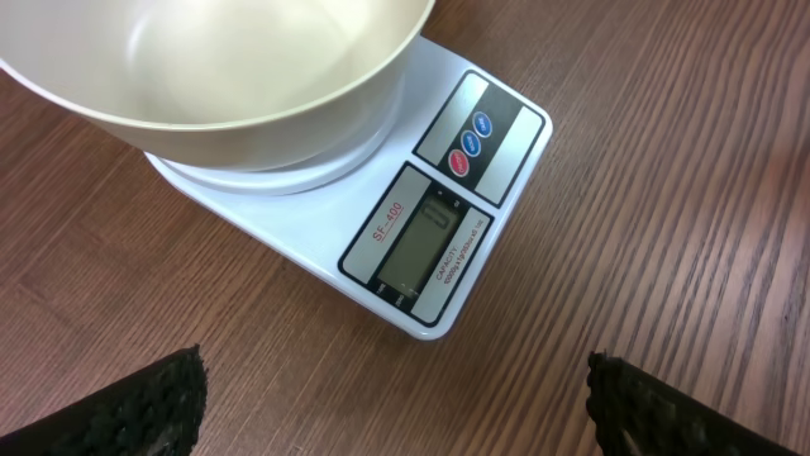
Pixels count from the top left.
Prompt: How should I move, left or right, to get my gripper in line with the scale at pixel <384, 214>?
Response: Left

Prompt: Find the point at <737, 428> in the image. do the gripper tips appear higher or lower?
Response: Higher

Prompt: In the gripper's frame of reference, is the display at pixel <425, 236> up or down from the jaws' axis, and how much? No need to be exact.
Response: 2 centimeters down

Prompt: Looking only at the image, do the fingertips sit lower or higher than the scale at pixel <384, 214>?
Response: Lower

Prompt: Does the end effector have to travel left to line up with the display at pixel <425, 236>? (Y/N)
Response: N

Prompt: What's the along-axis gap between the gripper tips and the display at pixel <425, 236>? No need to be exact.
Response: 11 centimeters

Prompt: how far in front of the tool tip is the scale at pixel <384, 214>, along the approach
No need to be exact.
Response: 12 centimeters

